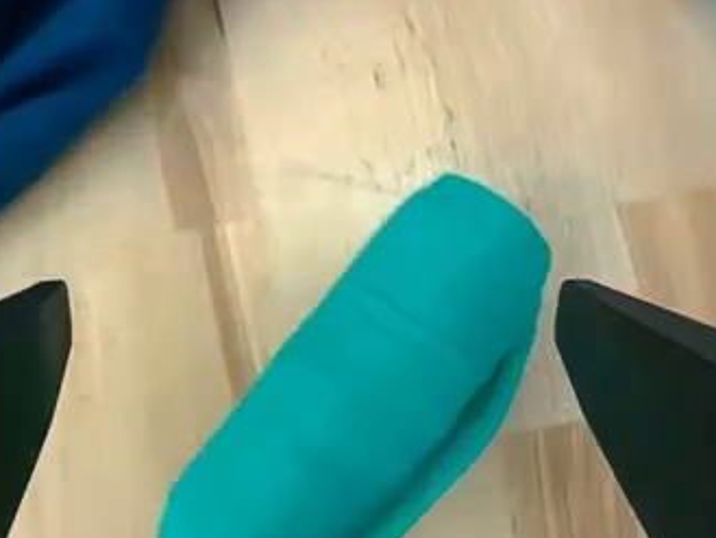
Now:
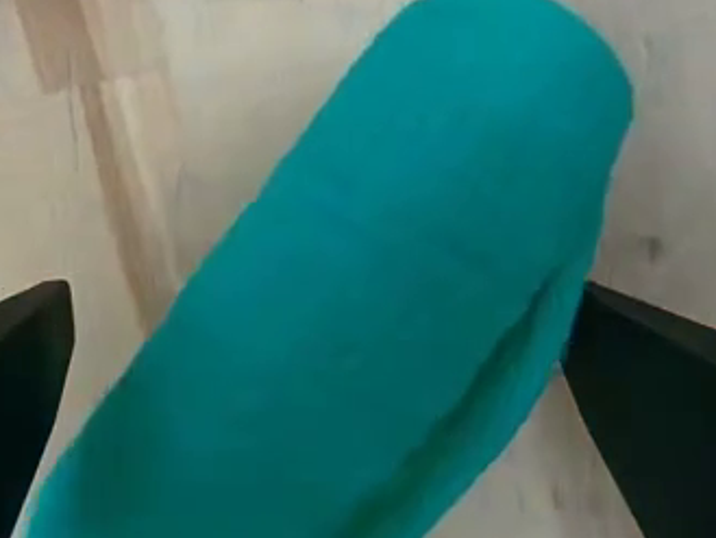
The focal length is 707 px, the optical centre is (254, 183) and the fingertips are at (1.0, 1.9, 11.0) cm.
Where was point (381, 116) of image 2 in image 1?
[400, 256]
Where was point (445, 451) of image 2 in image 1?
[437, 463]
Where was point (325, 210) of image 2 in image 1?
[364, 311]
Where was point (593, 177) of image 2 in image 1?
[530, 301]
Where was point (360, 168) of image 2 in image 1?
[386, 287]
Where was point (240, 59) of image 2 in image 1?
[307, 215]
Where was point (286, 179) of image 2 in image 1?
[339, 293]
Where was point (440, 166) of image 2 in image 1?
[435, 289]
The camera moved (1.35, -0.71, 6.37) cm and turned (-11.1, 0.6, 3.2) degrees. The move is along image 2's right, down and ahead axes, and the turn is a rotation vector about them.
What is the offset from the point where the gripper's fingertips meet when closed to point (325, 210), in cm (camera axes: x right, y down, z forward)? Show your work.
Same point in image 1: (364, 311)
Lens distortion: small
Without the rotation = (364, 311) rotated by (11.1, -0.6, -3.2) degrees = (358, 167)
Parallax in y = 167 − 210 = -43 px
Pixels from centre = 167 − 183 = -16 px
Depth = (focal length × move down − pixels from centre × move ahead) ÷ parallax = (707 × (-0.71) − (-16) × 6.37) ÷ (-43) = (-501.97 − (-101.92)) ÷ (-43) = -400.05 ÷ (-43) = 9.3 cm
Right of the camera = (x − centre x) × depth ÷ focal length = (325 − 254) × 9.3 ÷ 707 = 0.9 cm
Down from the camera = (y − centre y) × depth ÷ focal length = (210 − 183) × 9.3 ÷ 707 = 0.4 cm
From the fingertips = (right, down, depth) − fingertips = (0.9, 0.4, 9.3) − (1.0, 1.9, 11.0) = (-0.1, -1.5, -1.7) cm
Is that point where the fingertips would close? no
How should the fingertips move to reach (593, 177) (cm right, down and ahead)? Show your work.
Same point in image 1: (530, 301)
Lens distortion: small
Without the rotation = (530, 301) rotated by (11.1, -0.6, -3.2) degrees = (521, 148)
Parallax in x = 521 − 593 = -72 px
Pixels from centre = 521 − 254 = 267 px
Depth = (focal length × move right − pixels from centre × move ahead) ÷ parallax = (707 × 1.35 − 267 × 6.37) ÷ (-72) = (954.45 − 1700.79) ÷ (-72) = -746.34 ÷ (-72) = 10.4 cm
Right of the camera = (x − centre x) × depth ÷ focal length = (593 − 254) × 10.4 ÷ 707 = 5.0 cm
Down from the camera = (y − centre y) × depth ÷ focal length = (177 − 183) × 10.4 ÷ 707 = -0.1 cm
From the fingertips = (right, down, depth) − fingertips = (5.0, -0.1, 10.4) − (1.0, 1.9, 11.0) = (4.0, -2.0, -0.6) cm
Is that point where the fingertips would close? no
